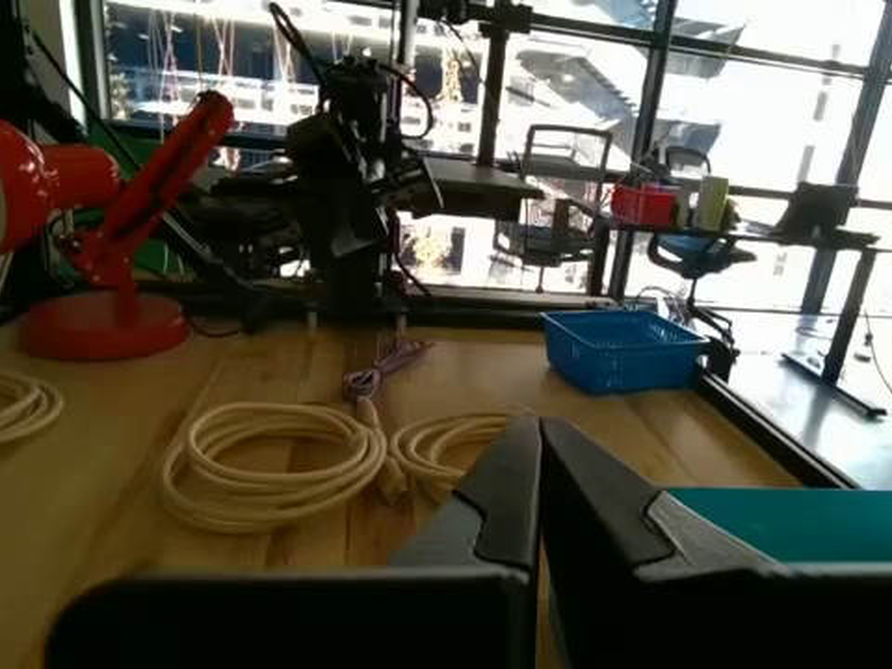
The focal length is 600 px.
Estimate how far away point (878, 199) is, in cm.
383.4
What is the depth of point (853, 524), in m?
0.34
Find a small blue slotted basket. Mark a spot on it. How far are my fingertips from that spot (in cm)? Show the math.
Where the fingertips would meet: pixel (544, 439), depth ≈ 10.9 cm
Small blue slotted basket: pixel (617, 352), depth ≈ 60.5 cm
Ahead = object depth − fingertip depth = 60.5 − 10.9 = 49.6 cm
Right of the fingertips ≈ 12.2 cm
Down from the fingertips ≈ -0.3 cm
Total distance = √(ahead² + right² + down²) = √(49.6² + 12.2² + (-0.3)²) = 51.1 cm
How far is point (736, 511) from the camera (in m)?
0.34
